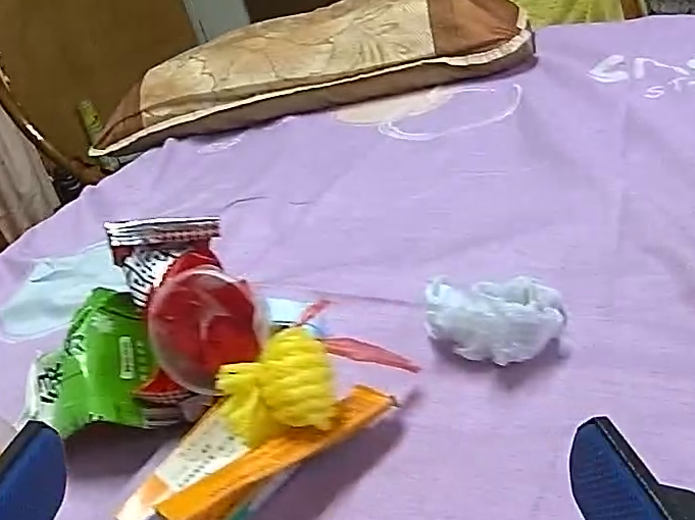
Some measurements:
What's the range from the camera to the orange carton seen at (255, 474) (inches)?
8.5

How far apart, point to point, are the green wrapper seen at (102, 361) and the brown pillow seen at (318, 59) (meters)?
0.549

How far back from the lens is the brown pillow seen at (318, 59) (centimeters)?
74.7

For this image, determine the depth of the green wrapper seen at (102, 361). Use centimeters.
29.2

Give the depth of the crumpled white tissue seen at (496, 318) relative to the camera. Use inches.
10.4

